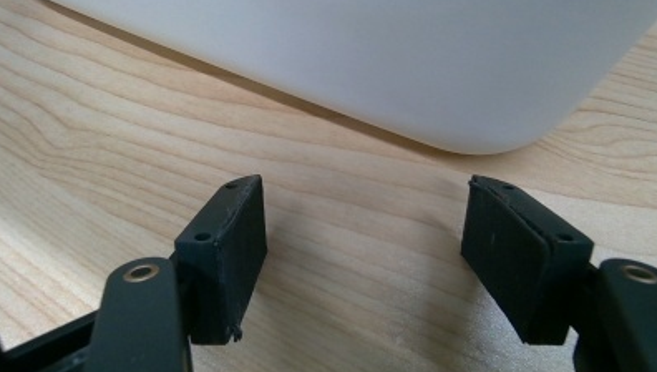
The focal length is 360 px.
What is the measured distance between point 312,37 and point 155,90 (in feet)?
0.246

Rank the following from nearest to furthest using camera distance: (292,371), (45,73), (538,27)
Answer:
(538,27) → (292,371) → (45,73)

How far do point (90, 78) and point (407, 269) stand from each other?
13.8 centimetres

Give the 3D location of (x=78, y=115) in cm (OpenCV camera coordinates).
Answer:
(-9.1, -2.6, 13.3)

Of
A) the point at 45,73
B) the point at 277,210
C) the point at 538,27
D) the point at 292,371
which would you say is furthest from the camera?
the point at 45,73

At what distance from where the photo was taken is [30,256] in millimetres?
106

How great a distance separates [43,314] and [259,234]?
0.064 m

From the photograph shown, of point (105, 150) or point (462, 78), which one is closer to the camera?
point (462, 78)

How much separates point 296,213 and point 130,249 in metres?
0.050

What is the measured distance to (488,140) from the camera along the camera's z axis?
102 mm

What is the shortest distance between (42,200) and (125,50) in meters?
0.069

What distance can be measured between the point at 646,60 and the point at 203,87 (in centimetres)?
17.7

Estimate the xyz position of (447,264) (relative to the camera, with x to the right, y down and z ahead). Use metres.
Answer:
(0.034, 0.023, 0.103)

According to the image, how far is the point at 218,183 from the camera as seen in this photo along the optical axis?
0.117m

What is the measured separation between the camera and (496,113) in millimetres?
93

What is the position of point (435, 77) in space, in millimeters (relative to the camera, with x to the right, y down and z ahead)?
(26, -27, 89)

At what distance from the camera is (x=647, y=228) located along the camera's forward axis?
0.107 metres

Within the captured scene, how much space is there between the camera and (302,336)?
0.094 meters

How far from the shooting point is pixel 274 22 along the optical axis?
0.319 feet

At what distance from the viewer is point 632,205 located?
0.111 metres

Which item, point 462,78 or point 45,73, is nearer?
point 462,78

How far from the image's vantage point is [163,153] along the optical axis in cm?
12.4

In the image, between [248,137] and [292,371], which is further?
[248,137]
